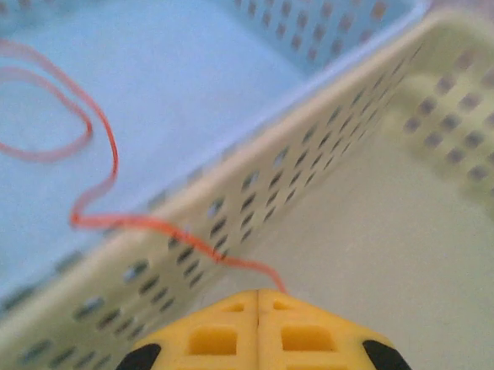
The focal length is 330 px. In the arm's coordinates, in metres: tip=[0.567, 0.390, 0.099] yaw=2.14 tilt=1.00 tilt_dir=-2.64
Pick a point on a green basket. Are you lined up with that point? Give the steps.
Green basket: at (457, 108)
Spot straight below the gripper: (243, 332)
Error right in the image ≈ 0.108 m
Error up in the image ≈ 0.103 m
Image right, in the arm's axes = (cos(yaw), sin(yaw)) = (cos(2.14), sin(2.14)) = (-0.539, 0.842)
Image up, in the arm's axes = (-sin(yaw), cos(yaw)) = (-0.842, -0.539)
Move = error right * image right + error up * image up = 0.108 * (-0.539, 0.842) + 0.103 * (-0.842, -0.539) = (-0.145, 0.035) m
Target = tip + move = (0.567, 0.390) + (-0.145, 0.035) = (0.422, 0.425) m
Distance to move = sqrt((-0.145)^2 + 0.035^2) = 0.149 m
Lined up (within 0.02 m)? 0.149 >= 0.02, so no
